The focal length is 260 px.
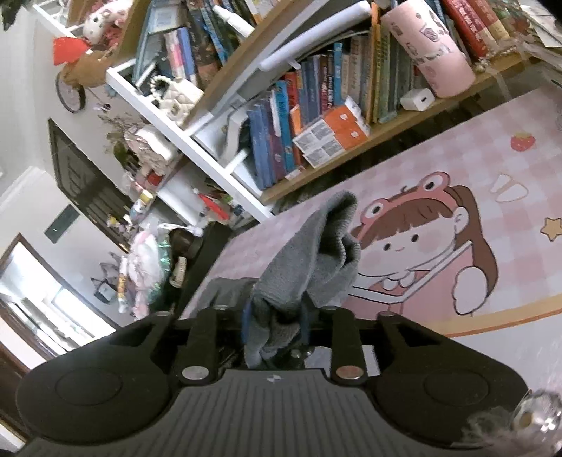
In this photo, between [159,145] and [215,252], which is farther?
[215,252]

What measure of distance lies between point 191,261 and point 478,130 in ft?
2.704

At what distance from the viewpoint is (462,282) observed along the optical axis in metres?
0.182

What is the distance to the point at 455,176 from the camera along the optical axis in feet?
0.875

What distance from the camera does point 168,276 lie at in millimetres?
811

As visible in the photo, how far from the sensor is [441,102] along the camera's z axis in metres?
0.328

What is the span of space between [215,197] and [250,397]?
1.039 meters

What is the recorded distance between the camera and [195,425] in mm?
40

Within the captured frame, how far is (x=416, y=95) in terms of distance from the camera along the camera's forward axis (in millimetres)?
347

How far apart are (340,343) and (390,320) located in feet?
0.074

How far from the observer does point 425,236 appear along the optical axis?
25.2 cm

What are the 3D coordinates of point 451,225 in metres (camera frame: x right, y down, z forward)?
(0.190, -0.009, 0.230)

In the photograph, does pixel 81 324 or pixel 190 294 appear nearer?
pixel 190 294

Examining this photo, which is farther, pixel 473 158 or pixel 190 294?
pixel 190 294

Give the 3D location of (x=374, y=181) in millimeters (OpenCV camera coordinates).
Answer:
(176, -90, 420)

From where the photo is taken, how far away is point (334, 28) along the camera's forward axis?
303mm

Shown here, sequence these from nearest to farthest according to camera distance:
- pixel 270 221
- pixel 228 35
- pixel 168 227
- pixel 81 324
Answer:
pixel 228 35, pixel 270 221, pixel 168 227, pixel 81 324

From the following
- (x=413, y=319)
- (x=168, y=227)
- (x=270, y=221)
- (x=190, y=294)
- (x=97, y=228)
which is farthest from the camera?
(x=97, y=228)

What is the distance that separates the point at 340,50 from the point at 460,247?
40.5 cm

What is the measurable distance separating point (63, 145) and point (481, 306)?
2.379 metres

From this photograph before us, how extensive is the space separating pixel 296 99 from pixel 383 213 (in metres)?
0.336

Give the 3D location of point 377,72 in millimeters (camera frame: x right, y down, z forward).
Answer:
(201, -304, 398)

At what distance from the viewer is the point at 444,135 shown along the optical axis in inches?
13.13
